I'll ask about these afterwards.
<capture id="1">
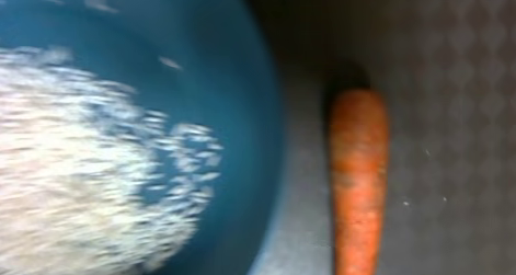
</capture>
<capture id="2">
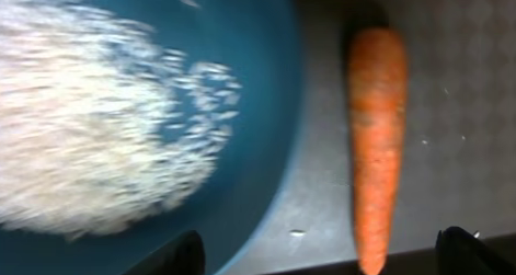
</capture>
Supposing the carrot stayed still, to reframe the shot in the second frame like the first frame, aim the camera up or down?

up

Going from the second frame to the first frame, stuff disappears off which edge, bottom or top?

bottom

